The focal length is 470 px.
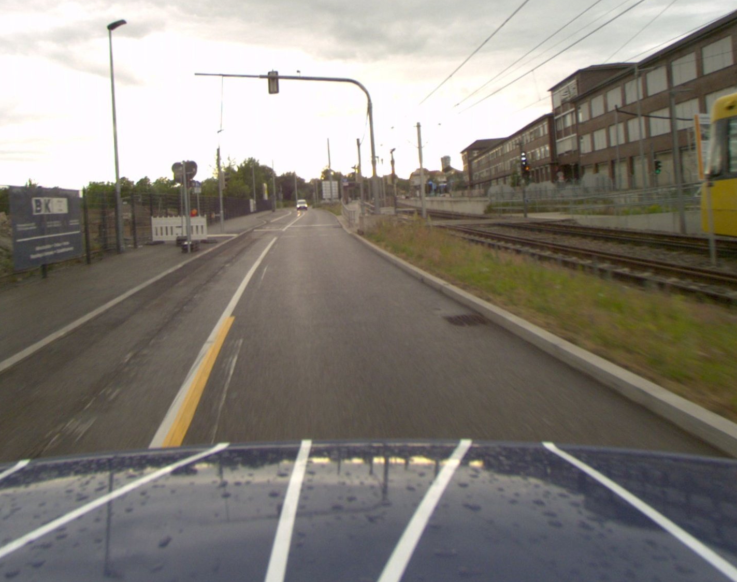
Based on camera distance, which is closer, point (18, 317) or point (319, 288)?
point (18, 317)

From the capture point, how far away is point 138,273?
11062mm

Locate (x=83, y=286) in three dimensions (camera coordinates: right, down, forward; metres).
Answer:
(-6.15, -0.07, 9.52)

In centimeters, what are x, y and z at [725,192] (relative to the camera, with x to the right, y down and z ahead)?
(740, -216, 1081)

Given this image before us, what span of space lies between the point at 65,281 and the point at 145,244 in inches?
319

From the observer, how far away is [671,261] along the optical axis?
498 inches

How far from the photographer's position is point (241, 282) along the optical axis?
32.2ft

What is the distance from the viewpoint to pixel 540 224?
24.3 m

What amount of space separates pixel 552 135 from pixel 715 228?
76.1 meters

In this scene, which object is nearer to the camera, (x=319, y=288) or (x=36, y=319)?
(x=36, y=319)

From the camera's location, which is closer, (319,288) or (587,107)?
(319,288)

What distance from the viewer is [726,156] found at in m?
10.6

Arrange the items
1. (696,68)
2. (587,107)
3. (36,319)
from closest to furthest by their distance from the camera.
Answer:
(36,319), (696,68), (587,107)

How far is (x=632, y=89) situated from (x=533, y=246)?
51.5 m

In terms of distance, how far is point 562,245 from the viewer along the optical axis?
16823mm

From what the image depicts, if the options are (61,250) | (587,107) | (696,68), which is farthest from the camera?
(587,107)

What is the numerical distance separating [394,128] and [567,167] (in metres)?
54.5

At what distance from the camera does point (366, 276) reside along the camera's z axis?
10563 millimetres

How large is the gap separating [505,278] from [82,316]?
23.9 feet

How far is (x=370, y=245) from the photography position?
1645cm

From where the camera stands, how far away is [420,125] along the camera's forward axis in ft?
118

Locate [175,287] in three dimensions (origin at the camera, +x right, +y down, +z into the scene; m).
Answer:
(-4.00, -0.05, 9.37)

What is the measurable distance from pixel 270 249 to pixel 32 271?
25.4 feet
